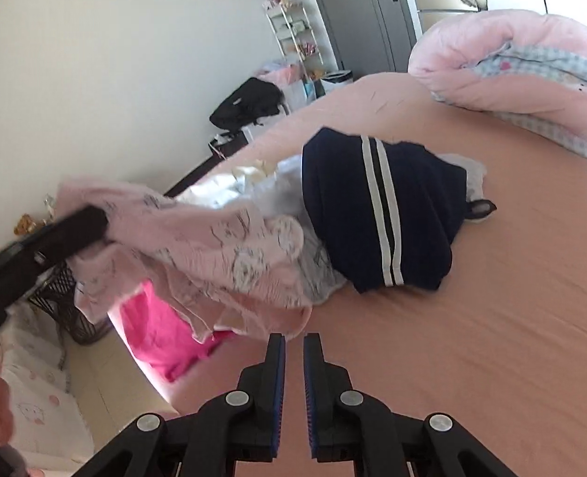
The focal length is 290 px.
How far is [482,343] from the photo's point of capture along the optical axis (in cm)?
23.0

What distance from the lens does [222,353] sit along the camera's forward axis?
319 mm

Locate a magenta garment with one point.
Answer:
(164,335)

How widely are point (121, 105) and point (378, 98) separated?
1.398 meters

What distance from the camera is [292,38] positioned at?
1.820 meters

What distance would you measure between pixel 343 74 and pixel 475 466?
222.3cm

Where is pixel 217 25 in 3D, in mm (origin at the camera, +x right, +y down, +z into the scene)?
(-512, -1461, 1519)

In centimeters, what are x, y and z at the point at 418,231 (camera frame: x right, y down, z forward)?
(13.3, -1.0, 28.7)

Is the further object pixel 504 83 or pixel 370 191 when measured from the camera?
pixel 504 83

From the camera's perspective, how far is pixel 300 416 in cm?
24.2

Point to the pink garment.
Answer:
(211,241)

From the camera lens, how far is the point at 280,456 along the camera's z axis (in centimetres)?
21.7

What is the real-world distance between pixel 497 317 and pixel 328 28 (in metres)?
2.701

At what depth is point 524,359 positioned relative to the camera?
19.8 centimetres

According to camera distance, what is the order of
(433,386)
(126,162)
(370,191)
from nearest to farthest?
1. (433,386)
2. (370,191)
3. (126,162)

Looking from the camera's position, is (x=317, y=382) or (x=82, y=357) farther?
(x=82, y=357)

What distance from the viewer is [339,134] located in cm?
37.3

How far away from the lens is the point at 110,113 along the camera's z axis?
51.01 inches

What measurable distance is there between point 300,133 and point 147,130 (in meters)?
1.230
